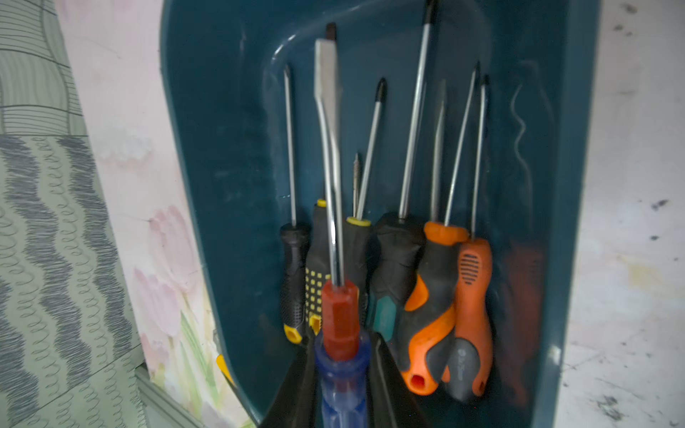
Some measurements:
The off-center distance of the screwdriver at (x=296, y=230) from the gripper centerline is 3.1 centimetres to the left.
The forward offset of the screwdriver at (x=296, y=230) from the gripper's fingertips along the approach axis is 8.1 centimetres.
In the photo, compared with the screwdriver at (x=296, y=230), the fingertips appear lower.
